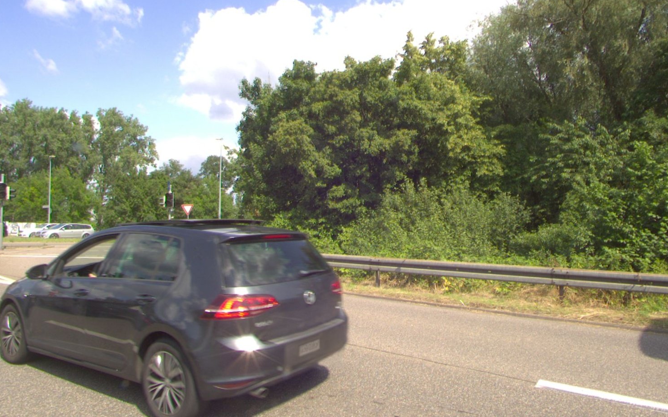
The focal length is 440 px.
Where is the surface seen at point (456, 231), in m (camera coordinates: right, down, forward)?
(5.17, 0.91, 18.38)

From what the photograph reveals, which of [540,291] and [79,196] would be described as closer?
[540,291]

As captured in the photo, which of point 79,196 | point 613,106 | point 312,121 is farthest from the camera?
point 79,196

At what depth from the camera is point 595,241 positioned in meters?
10.7

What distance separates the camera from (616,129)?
61.8 ft

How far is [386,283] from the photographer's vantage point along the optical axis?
10.7 m

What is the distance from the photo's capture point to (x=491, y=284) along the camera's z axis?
994 centimetres

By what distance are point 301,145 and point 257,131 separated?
818 centimetres

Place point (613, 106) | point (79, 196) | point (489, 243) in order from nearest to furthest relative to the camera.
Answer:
point (489, 243) → point (613, 106) → point (79, 196)

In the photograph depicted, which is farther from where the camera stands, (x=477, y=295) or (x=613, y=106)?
(x=613, y=106)

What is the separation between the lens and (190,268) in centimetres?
342

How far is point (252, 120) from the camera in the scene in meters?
31.2

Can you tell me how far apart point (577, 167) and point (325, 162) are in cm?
1225

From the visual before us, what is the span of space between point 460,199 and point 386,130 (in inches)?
296

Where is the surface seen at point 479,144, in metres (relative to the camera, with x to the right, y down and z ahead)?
(7.87, -3.31, 23.68)

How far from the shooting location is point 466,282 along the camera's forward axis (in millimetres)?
9625

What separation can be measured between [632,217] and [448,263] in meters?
5.04

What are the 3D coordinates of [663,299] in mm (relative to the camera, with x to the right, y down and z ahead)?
(5763, 1534, 7506)

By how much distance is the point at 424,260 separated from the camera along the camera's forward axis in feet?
34.6

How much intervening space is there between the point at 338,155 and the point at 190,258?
1915cm

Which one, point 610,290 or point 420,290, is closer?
point 610,290

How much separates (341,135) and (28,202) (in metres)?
74.4

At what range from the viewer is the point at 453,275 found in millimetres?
9038
